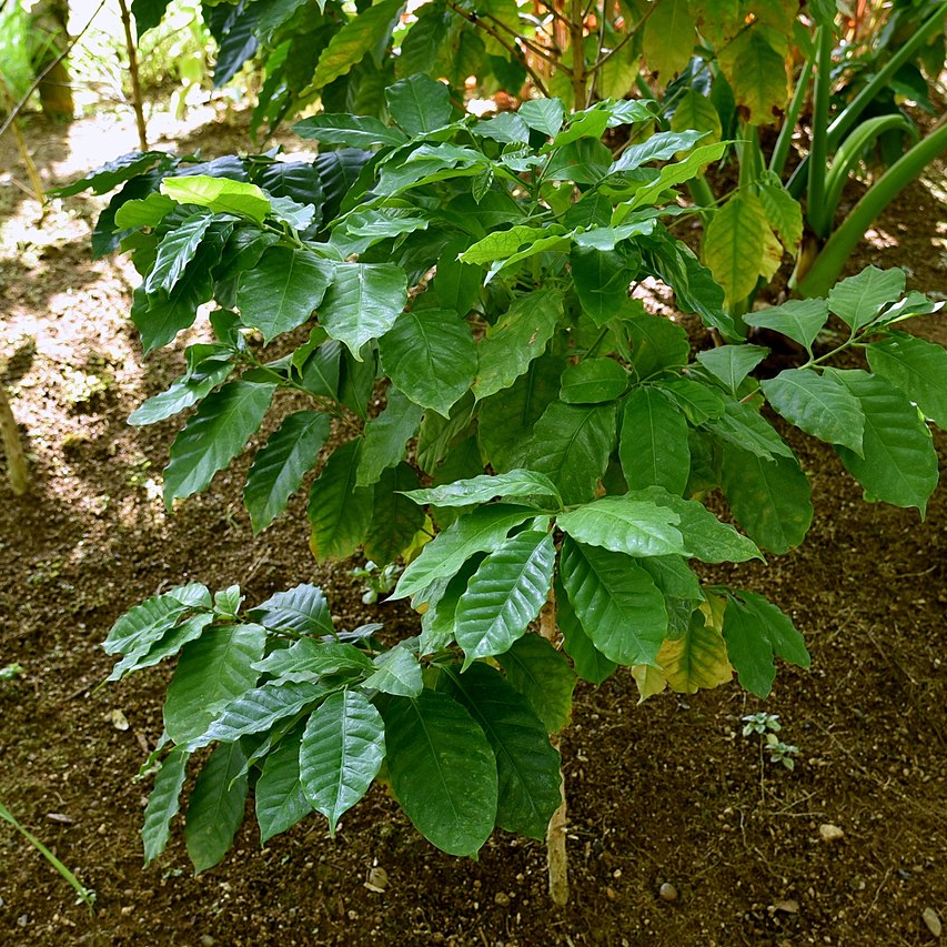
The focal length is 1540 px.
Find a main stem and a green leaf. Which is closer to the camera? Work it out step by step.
Main stem: at (560, 813), depth ≈ 157.9 cm
Green leaf: at (514, 749), depth ≈ 129.1 cm
Compare the depths: 129.1 < 157.9
Closer to the camera: green leaf
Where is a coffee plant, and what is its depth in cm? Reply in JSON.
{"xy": [484, 452], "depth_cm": 133.4}
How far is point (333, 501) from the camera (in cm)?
144.4
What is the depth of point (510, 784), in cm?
129.2
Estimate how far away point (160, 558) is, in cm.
214.0
